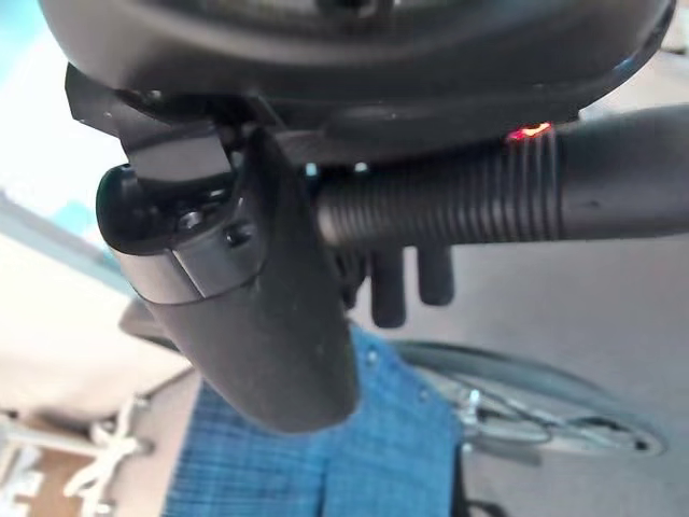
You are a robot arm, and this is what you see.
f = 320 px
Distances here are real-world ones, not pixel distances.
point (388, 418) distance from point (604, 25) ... 0.191 m
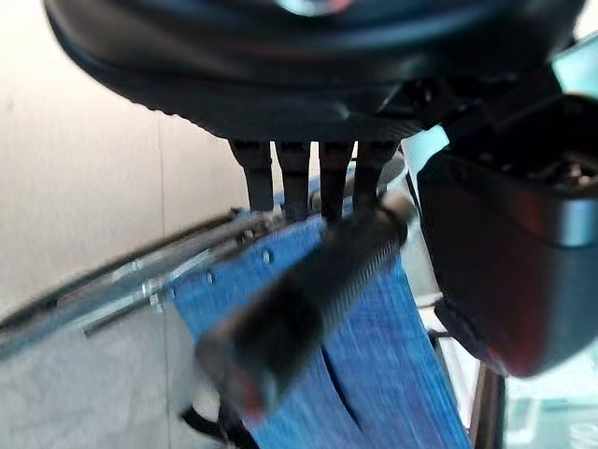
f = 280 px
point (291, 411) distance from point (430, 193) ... 0.346 m
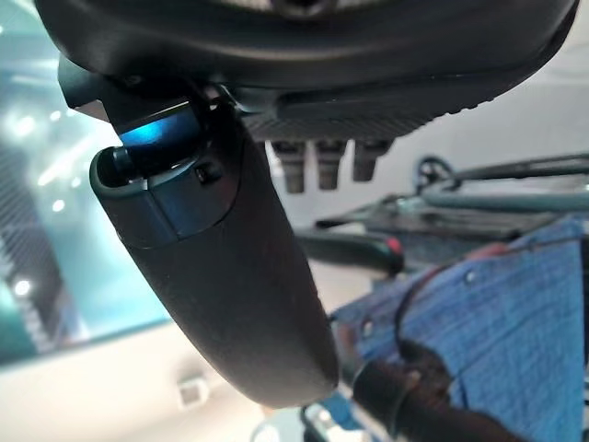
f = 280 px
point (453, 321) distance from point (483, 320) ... 0.045 m
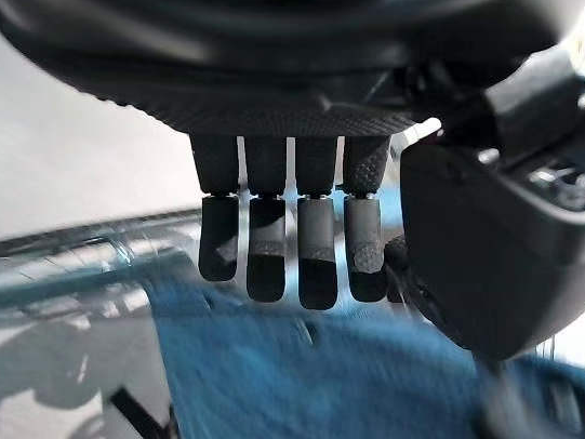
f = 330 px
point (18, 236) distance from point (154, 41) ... 0.725 m
